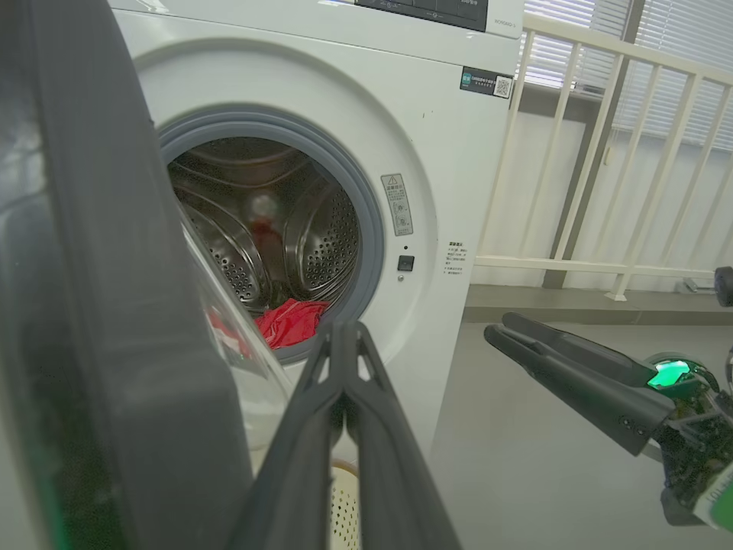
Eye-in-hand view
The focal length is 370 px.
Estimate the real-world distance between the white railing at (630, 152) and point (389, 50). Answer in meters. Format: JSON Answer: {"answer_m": 1.66}
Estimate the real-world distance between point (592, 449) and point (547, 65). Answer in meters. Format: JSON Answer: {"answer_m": 1.34}
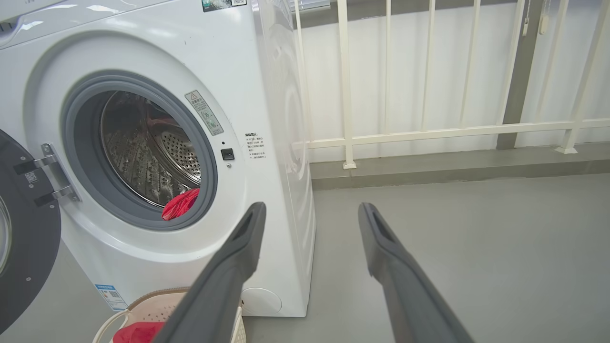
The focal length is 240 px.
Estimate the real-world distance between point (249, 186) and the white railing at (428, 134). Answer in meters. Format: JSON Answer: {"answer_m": 1.17}
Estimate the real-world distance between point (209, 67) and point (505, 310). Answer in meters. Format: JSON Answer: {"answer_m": 0.85}
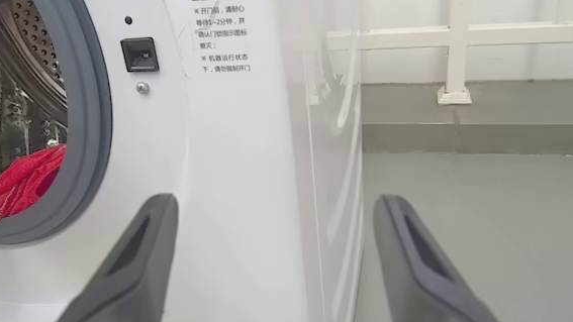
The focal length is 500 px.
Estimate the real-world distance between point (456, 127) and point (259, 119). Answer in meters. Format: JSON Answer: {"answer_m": 0.91}
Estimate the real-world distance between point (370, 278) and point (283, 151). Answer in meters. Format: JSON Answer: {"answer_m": 0.52}
